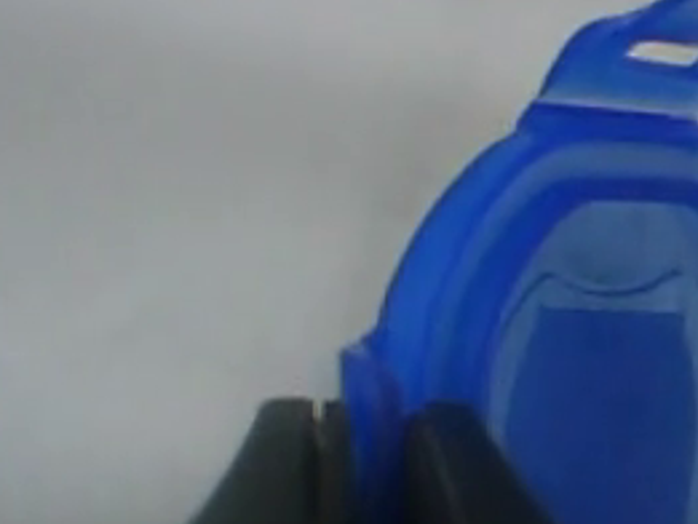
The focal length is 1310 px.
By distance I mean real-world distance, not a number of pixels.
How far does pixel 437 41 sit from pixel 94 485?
174 mm

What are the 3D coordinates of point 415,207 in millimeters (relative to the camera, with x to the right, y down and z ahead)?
(22, -18, 432)

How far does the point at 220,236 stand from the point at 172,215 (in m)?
0.017

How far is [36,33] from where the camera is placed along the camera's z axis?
0.360 metres

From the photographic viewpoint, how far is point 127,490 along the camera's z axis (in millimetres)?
413

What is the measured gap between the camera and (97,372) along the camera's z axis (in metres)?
0.397

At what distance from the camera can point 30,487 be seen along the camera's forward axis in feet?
1.305

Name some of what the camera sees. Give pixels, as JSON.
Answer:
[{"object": "blue lid", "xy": [605, 407]}]

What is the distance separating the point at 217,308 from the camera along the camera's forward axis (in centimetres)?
40.9

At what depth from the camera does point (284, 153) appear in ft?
1.326

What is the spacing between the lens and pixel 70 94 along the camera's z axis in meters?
0.370

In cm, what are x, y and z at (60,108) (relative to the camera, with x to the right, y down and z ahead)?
(-8.1, -4.3, 36.9)

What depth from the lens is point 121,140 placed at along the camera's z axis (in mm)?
380
